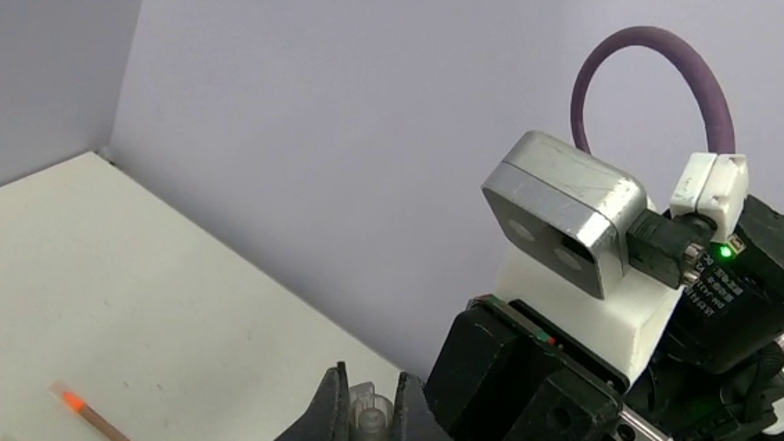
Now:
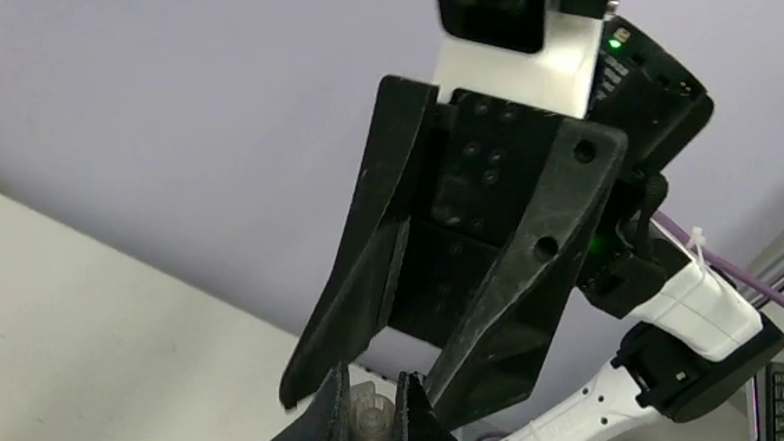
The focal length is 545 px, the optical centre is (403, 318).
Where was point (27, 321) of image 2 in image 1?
[127, 291]
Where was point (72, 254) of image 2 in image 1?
[174, 235]
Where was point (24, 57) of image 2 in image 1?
[164, 55]
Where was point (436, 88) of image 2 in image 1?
moved
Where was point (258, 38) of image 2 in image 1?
[374, 61]
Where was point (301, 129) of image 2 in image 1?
[399, 150]
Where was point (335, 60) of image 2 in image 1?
[442, 90]
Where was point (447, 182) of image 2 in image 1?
moved
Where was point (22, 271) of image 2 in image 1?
[130, 245]
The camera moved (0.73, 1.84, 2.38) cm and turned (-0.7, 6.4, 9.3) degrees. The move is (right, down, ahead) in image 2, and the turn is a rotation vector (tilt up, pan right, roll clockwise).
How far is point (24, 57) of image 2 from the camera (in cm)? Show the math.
In image 1: (164, 55)
Lens distortion: small
Without the rotation = (164, 55) rotated by (0.7, -6.4, -9.3) degrees = (42, 80)
Disparity in y = 80 − 57 = 23 px
Pixels from centre = 80 − 318 = -238 px
Depth = (focal length × move down − pixels from centre × move ahead) ÷ disparity = (545 × 1.84 − (-238) × 2.38) ÷ 23 = (1002.8 − (-566.44)) ÷ 23 = 1569.24 ÷ 23 = 68.2 cm
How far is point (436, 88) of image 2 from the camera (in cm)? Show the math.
In image 1: it moved, so can't triangulate
Depth ≈ 19.1 cm
